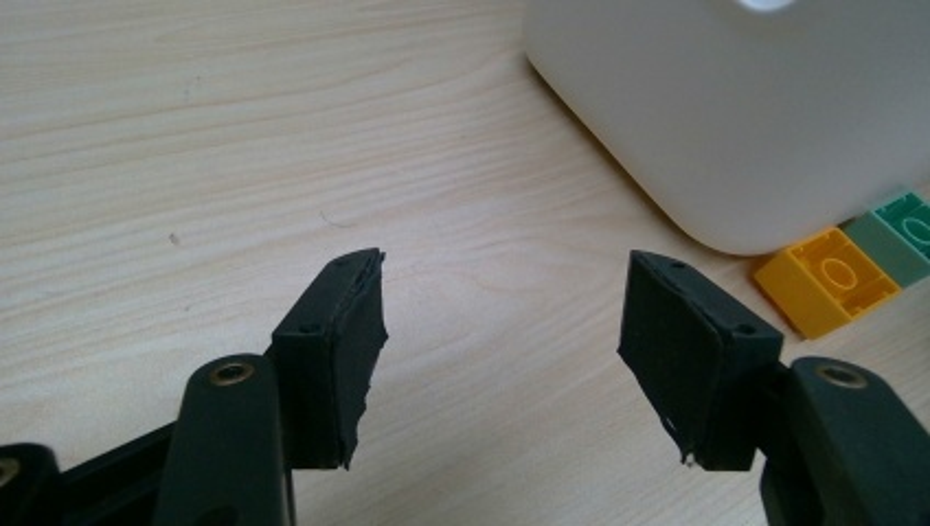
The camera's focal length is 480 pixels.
| the glossy yellow-orange studded brick_width | 1.5 inches. |
